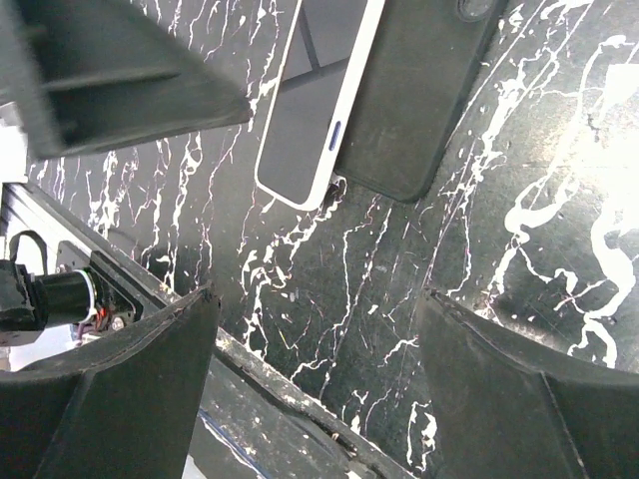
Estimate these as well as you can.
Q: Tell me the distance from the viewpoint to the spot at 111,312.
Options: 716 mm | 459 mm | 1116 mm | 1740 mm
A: 459 mm
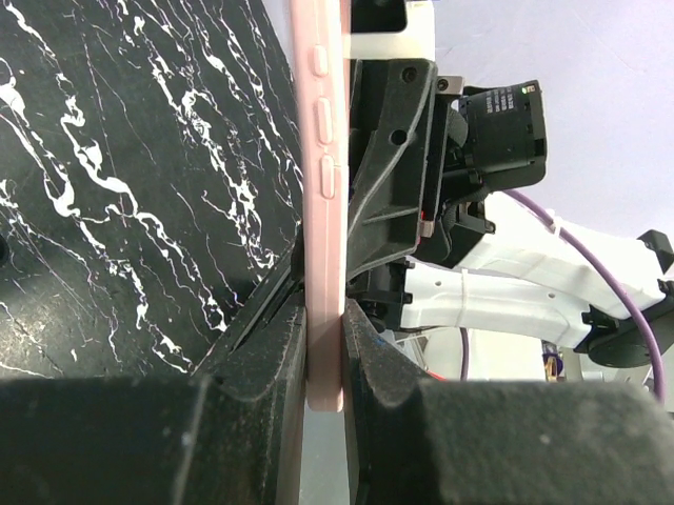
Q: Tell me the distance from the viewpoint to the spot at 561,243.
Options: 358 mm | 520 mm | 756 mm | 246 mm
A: 358 mm
